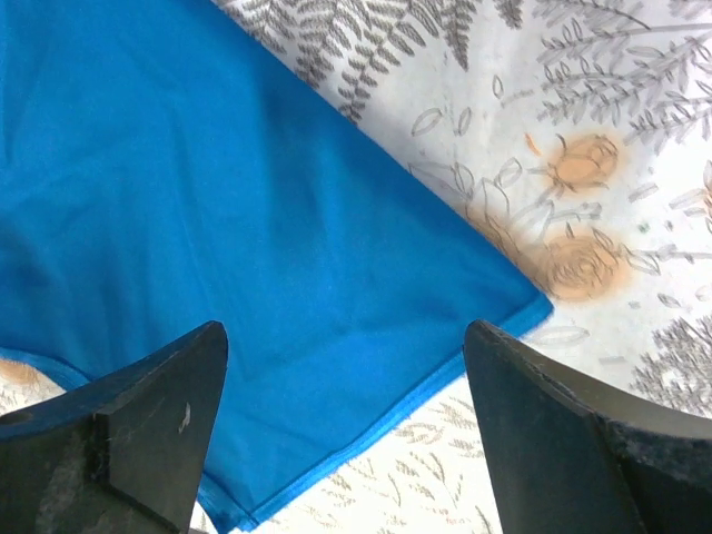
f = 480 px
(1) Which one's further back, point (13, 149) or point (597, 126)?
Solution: point (13, 149)
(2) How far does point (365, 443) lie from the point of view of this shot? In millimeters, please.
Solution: 242 millimeters
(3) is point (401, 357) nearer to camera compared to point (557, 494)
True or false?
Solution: false
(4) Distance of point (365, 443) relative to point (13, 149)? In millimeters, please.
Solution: 220 millimeters
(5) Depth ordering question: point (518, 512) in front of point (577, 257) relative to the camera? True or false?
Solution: true
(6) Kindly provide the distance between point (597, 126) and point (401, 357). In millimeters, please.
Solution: 119 millimeters
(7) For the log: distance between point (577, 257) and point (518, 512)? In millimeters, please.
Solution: 105 millimeters
